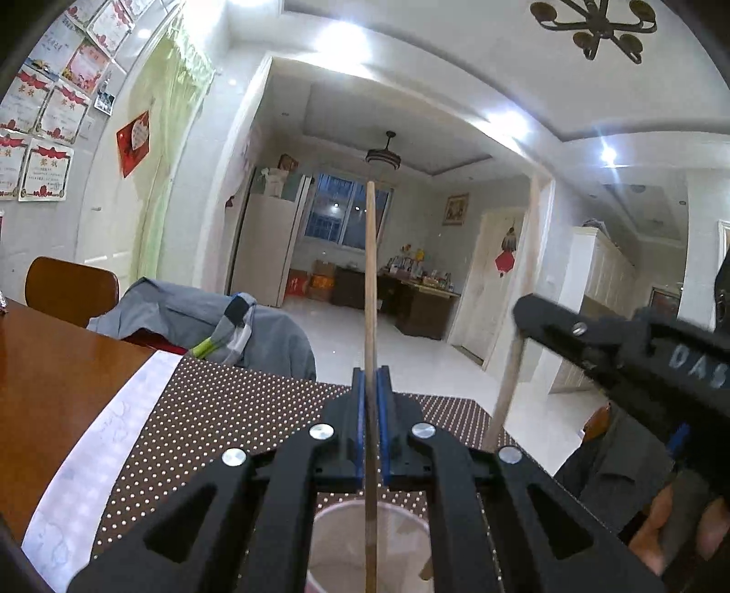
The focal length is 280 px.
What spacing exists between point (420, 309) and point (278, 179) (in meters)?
2.533

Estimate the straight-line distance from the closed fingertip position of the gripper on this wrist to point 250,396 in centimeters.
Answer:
32.3

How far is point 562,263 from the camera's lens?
2713mm

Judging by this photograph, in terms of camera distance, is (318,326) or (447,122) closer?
(447,122)

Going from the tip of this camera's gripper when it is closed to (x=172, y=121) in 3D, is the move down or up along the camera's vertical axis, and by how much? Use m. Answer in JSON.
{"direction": "up", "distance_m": 1.203}

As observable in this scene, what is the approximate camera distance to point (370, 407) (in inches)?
4.69

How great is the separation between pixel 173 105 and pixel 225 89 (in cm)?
57.1

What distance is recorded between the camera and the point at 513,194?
10.231 ft

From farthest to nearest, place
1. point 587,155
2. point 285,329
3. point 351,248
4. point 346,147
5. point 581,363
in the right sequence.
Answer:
1. point 351,248
2. point 346,147
3. point 587,155
4. point 285,329
5. point 581,363

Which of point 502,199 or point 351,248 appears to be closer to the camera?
point 502,199

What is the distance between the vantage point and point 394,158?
3.209 metres

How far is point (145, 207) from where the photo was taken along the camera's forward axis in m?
1.403

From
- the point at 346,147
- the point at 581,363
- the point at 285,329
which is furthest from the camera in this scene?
the point at 346,147

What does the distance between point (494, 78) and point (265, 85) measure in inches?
73.39

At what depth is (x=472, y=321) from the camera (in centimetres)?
375.8

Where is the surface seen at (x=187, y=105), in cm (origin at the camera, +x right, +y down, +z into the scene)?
(-122.7, -136.2, 125.0)

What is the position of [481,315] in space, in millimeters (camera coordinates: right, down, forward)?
(1554, 151, 3626)

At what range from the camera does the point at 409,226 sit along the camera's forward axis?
4.893 m

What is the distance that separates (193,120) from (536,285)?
3.555 metres

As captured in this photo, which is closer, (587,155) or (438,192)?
(587,155)

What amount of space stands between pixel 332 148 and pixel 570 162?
11.690ft

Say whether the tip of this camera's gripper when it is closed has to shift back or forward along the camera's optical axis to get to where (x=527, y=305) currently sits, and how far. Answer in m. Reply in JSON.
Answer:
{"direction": "back", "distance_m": 0.031}

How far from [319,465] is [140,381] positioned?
1.285 ft

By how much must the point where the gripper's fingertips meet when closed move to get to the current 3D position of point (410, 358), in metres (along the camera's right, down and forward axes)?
(0.465, 0.546, 2.842)

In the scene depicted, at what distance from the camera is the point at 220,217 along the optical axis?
1938 millimetres

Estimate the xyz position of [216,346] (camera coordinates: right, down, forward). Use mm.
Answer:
(-303, 85, 504)

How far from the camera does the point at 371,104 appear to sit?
258.2 cm
